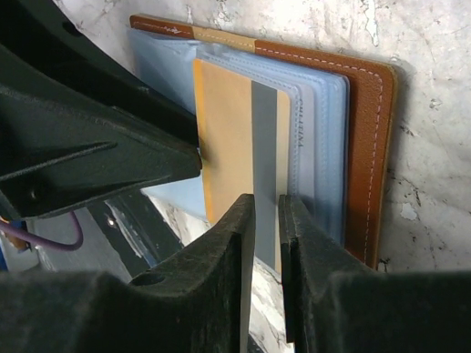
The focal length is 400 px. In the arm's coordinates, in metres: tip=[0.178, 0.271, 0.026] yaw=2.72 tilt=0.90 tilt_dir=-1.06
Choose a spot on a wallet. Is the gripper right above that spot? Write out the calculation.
Wallet: pixel (371, 76)
Spot straight below the gripper: (277, 197)
Offset right in the image ~ 0.033 m
Offset up in the image ~ 0.050 m
Image right, in the arm's axes = (cos(yaw), sin(yaw)) = (cos(2.72), sin(2.72)) = (-0.912, 0.409)
Image up, in the arm's axes = (-sin(yaw), cos(yaw)) = (-0.409, -0.912)
Move = offset right * image right + offset up * image up = 0.033 * (-0.912, 0.409) + 0.050 * (-0.409, -0.912) = (-0.051, -0.032) m
Target = tip + move = (0.178, 0.271) + (-0.051, -0.032) = (0.127, 0.239) m
Distance to move = sqrt((-0.051)**2 + (-0.032)**2) = 0.060 m
Lined up (within 0.02 m)? 0.060 >= 0.02, so no
